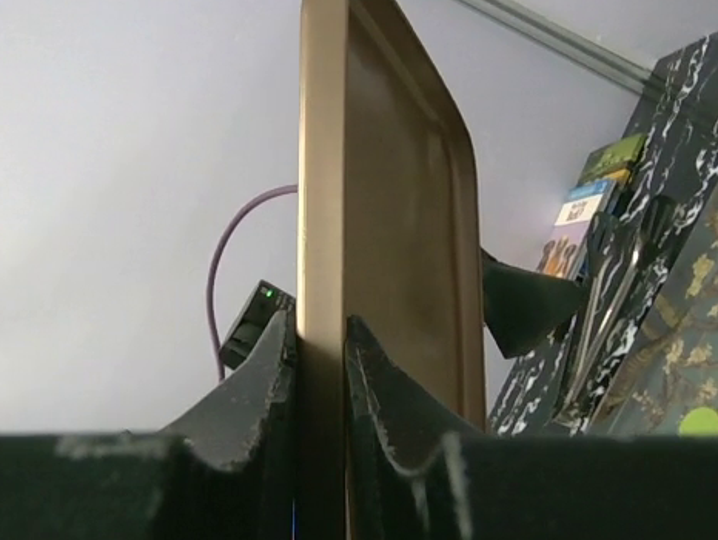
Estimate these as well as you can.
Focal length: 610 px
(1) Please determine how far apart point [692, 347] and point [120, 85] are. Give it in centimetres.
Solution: That's roughly 80 centimetres.
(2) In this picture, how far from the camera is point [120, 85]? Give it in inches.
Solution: Maybe 34 inches.
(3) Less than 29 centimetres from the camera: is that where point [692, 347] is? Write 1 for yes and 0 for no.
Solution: 0
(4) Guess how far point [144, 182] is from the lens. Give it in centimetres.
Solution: 88 centimetres.
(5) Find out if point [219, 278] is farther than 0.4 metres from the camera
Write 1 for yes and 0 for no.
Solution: 1
